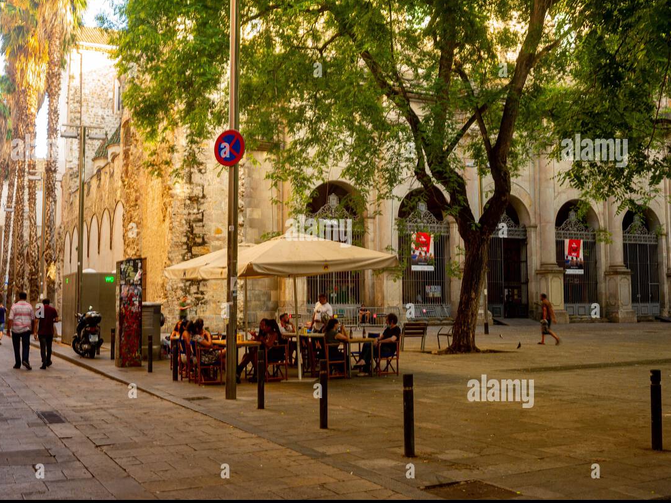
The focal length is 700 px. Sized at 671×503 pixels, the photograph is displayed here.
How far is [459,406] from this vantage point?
977 cm

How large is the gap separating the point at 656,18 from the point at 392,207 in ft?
78.4

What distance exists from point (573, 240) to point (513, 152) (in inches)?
732

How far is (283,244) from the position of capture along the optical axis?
1245cm

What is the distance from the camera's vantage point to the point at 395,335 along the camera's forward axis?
13.9 metres

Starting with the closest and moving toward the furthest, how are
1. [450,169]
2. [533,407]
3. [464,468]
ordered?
[464,468] < [533,407] < [450,169]

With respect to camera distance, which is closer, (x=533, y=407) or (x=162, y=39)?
(x=533, y=407)

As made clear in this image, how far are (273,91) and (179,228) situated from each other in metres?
10.9

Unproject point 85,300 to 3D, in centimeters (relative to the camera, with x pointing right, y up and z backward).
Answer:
(-772, -151, -2151)

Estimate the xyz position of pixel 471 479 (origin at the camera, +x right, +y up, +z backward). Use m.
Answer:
(1.12, -1.88, -5.82)

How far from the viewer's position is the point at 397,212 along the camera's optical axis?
103ft

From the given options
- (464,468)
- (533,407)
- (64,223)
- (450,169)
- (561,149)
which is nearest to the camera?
(464,468)

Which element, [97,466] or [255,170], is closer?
[97,466]

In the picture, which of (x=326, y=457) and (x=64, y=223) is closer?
(x=326, y=457)

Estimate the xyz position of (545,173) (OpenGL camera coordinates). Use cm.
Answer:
(1068, 396, -3613)

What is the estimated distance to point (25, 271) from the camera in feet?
129

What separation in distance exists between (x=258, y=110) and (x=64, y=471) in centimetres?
1282

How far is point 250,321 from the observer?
2802 cm

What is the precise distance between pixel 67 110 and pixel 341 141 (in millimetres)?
34179

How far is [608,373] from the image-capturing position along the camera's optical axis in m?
13.8

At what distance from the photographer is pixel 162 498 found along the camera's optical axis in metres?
5.12

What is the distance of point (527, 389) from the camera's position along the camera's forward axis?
11.5 metres
